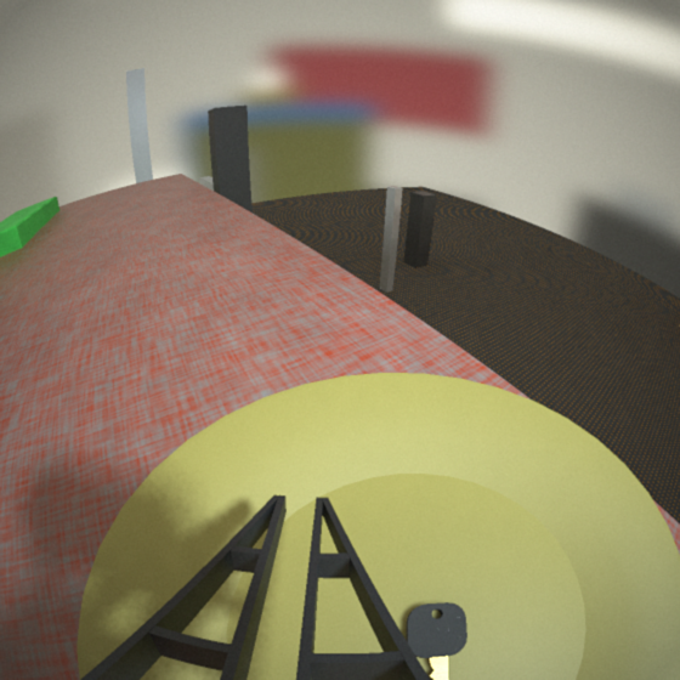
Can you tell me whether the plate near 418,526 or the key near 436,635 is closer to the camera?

The key.

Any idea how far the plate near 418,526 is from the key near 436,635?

Approximately 1.8 inches.

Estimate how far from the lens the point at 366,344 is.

Approximately 8.8 inches.

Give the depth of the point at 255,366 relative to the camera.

Approximately 8.0 inches.

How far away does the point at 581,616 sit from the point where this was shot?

Approximately 2.9 inches.

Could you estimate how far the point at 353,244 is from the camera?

Approximately 106.3 inches.

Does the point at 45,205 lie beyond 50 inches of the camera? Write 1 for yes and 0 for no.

0

